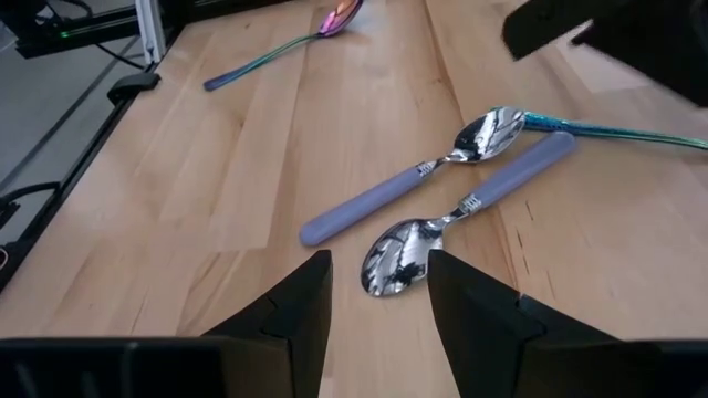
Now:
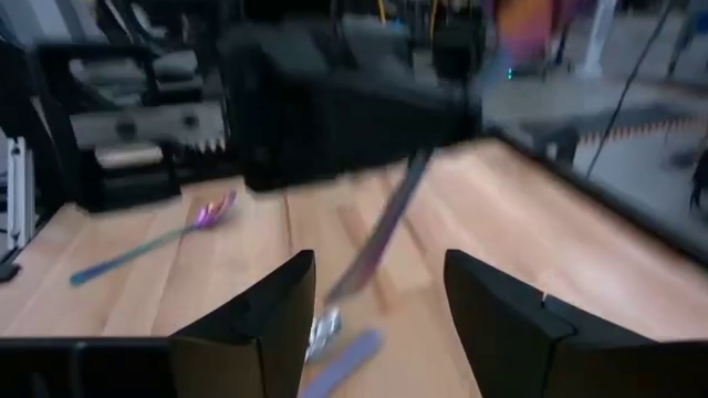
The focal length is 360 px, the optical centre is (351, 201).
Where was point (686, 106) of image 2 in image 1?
out of view
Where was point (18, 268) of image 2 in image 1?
[158, 78]
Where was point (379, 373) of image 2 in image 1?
[576, 179]
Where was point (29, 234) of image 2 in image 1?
[161, 50]
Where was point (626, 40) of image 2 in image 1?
out of view
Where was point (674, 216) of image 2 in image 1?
out of view
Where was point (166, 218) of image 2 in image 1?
[287, 29]
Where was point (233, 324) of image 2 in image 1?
on the gripper
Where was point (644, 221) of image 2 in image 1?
out of view
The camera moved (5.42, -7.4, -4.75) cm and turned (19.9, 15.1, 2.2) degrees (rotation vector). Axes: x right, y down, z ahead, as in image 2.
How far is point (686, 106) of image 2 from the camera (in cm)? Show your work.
Match in image 1: out of view, so can't triangulate
Depth by eye ≈ 297.1 cm
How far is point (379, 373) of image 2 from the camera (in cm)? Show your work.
Match in image 1: (576, 179)
Lens distortion: small
Without the rotation = (576, 179) rotated by (-19.9, -15.1, -2.2) degrees = (466, 296)
Parallax in x = 466 - 379 = 87 px
Pixels from centre = 466 - 351 = 115 px
Depth = (focal length × move right - pixels from centre × move ahead) / parallax = (360 × 5.42 - 115 × (-4.75)) / 87 = (1951.2 - (-546.25)) / 87 = 2497.45 / 87 = 28.7 cm
